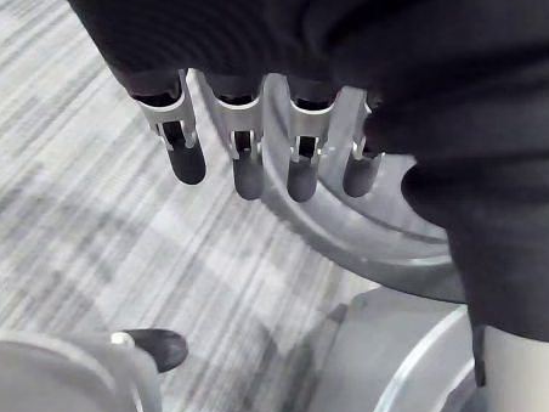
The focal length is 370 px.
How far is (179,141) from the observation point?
151 millimetres

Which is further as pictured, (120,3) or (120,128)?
(120,128)

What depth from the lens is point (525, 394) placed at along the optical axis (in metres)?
0.058

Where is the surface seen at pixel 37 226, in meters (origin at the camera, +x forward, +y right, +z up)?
(0.565, -0.334, -0.033)

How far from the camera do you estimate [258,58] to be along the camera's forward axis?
77 mm

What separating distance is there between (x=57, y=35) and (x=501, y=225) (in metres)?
0.808

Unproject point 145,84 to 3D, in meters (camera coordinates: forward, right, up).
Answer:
(0.100, -0.032, 0.030)

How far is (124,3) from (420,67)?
0.050m

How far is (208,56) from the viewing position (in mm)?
79

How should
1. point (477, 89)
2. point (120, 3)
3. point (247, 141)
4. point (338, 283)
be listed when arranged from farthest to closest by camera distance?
point (338, 283) → point (247, 141) → point (120, 3) → point (477, 89)

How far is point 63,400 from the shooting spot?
20.3 centimetres

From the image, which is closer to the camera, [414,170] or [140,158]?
[414,170]

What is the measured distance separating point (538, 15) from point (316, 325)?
2.176 feet

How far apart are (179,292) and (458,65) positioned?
595 mm

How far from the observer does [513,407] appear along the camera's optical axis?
2.43 inches

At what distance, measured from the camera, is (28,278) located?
0.534 meters

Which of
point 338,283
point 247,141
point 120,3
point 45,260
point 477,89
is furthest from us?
point 338,283

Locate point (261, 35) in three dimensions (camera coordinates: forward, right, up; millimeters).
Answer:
(69, -2, 30)

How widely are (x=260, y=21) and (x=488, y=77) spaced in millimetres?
39

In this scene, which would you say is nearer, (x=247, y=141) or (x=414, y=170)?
(x=414, y=170)

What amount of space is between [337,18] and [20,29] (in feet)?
2.598

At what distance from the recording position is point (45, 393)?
201mm

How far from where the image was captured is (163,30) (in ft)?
0.246
